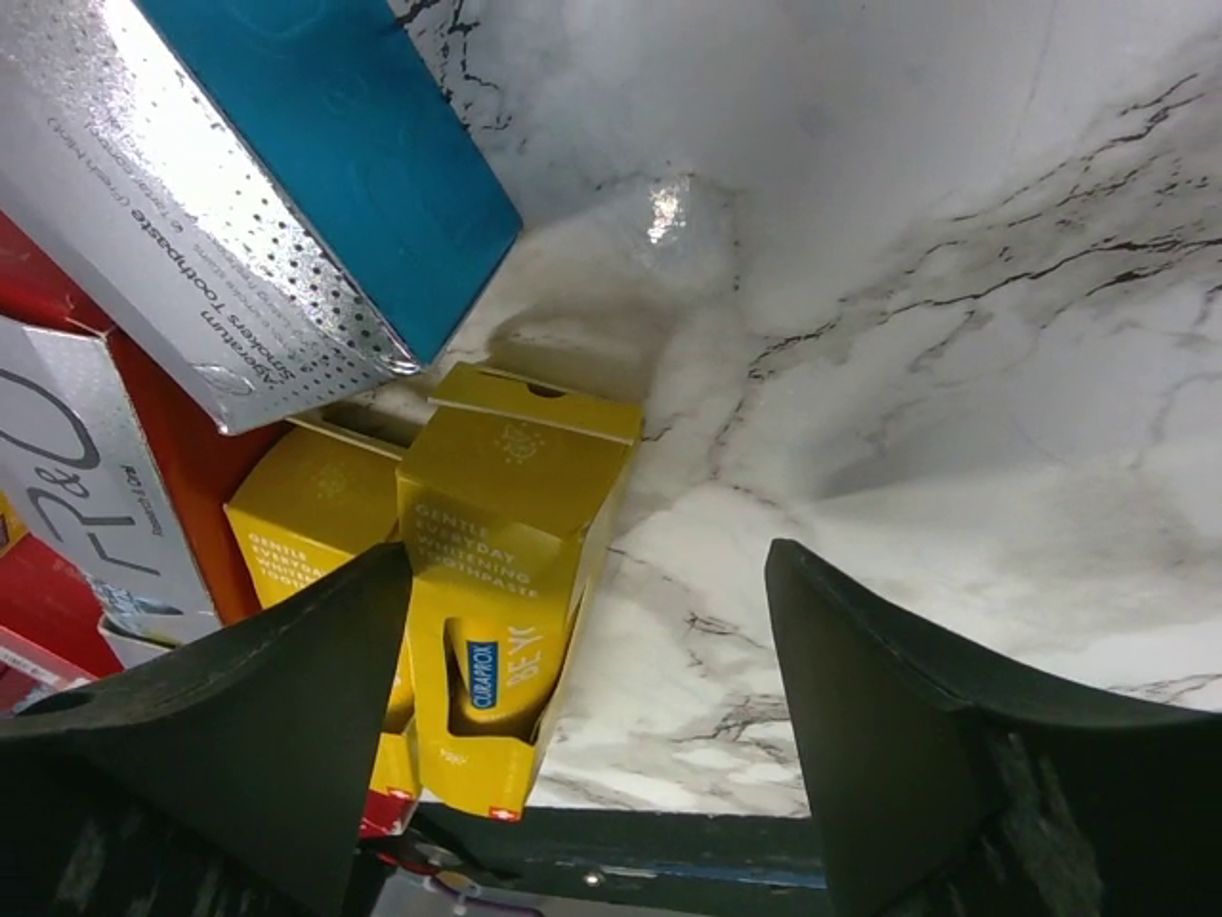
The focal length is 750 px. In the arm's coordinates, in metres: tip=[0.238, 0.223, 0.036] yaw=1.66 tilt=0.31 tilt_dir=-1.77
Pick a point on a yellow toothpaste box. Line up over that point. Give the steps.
Yellow toothpaste box: at (312, 507)
Spot straight below the gripper: (585, 561)
Error right in the image ≈ -0.061 m
Error up in the image ≈ -0.002 m
Image right, in the arm's axes = (cos(yaw), sin(yaw)) = (cos(1.66), sin(1.66)) = (-0.089, 0.996)
Image up, in the arm's axes = (-sin(yaw), cos(yaw)) = (-0.996, -0.089)
Move = error right × image right + error up × image up = -0.061 × (-0.089, 0.996) + (-0.002) × (-0.996, -0.089) = (0.007, -0.061) m
Target = tip + move = (0.238, 0.223) + (0.007, -0.061) = (0.245, 0.162) m
Distance to move = √(0.007² + (-0.061)²) = 0.061 m
Lined up to begin with (within 0.02 m)? 0.061 ≥ 0.02, so no
